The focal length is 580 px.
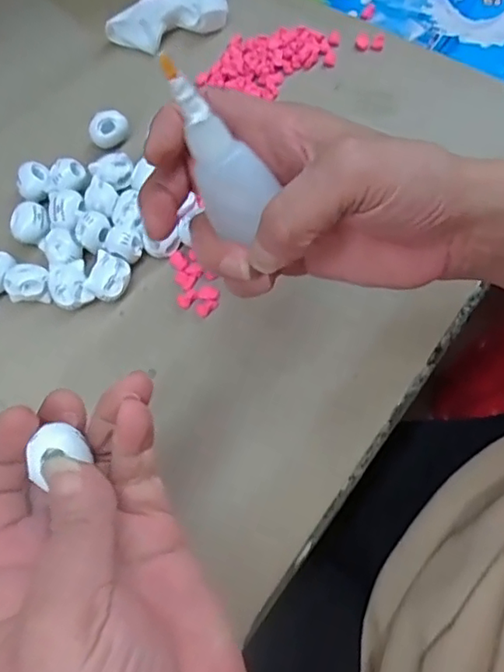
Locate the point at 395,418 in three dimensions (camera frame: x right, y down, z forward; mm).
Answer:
(77, 44, 313)

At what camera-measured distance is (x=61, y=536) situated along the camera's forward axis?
0.622 feet

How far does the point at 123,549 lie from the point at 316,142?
0.544 feet

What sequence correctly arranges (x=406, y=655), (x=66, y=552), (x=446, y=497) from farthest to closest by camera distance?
(x=446, y=497), (x=406, y=655), (x=66, y=552)

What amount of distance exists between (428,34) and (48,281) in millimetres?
316

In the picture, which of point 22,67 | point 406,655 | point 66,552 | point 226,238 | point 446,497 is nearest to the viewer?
point 66,552

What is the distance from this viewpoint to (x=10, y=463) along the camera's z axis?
0.21 metres

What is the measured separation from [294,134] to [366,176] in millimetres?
38

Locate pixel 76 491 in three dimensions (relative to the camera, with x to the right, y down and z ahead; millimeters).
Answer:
(-59, 52, 196)

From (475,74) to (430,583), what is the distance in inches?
12.78

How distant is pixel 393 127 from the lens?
15.27 inches

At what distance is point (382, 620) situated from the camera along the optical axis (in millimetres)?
343

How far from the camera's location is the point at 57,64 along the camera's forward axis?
0.43 meters

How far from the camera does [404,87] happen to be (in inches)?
15.27

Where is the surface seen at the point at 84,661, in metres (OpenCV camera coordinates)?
(-0.047, 0.090, 0.165)

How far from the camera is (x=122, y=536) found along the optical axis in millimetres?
213

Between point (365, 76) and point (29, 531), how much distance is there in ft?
1.14

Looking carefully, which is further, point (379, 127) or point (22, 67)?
point (22, 67)

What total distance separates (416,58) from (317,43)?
0.07m

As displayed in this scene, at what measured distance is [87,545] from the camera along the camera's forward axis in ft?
0.62

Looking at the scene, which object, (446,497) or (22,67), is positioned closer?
(446,497)

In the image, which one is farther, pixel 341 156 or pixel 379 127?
pixel 379 127

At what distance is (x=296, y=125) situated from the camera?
0.22 metres
